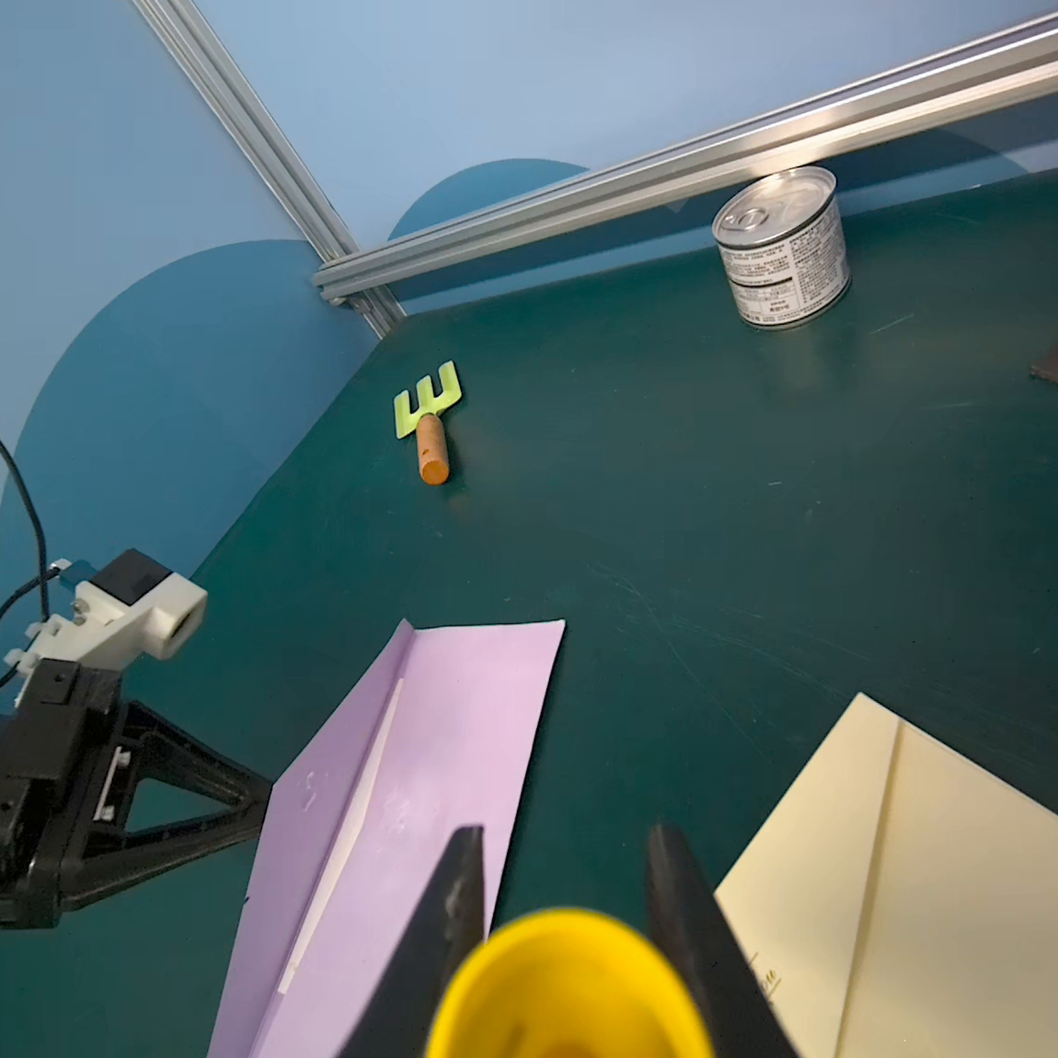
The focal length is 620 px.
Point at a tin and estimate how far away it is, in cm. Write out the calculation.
Pixel: (782, 249)
Endpoints: (766, 176), (803, 321)
Apparent span = √((803 − 766)² + (321 − 176)²) = 150 px
True span ≈ 10.2 cm
Depth = focal length × true span ÷ apparent span = 620 × 10.2 ÷ 150 = 42.2 cm
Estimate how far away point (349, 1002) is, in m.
0.268
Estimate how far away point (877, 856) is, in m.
0.214
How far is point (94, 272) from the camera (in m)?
0.561
